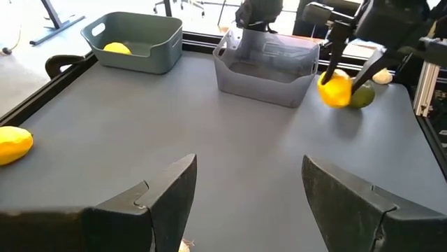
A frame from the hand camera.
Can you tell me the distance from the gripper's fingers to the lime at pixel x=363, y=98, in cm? 41.1
